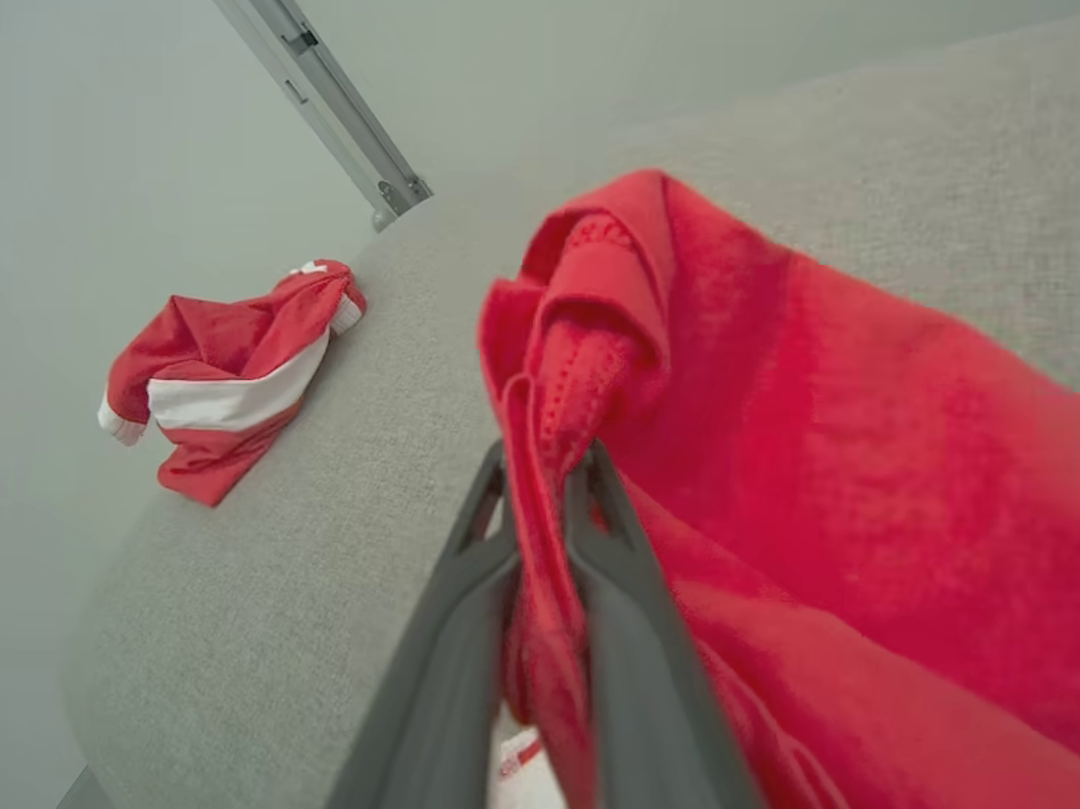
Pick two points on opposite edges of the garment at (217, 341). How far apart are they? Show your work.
Real span: about 10.1 cm
Endpoints: (171, 298), (294, 412)
Apparent span = sqrt((294 - 171)^2 + (412 - 298)^2) = 168 px
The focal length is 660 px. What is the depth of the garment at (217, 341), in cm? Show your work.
Depth = focal length * real span / apparent span = 660 * 10.1 / 168 = 39.7 cm
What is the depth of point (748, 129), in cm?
36.1
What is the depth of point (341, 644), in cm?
26.6
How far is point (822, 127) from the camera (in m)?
0.323
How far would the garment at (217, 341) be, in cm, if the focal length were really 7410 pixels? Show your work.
Depth = focal length * real span / apparent span = 7410 * 10.1 / 168 = 445.5 cm
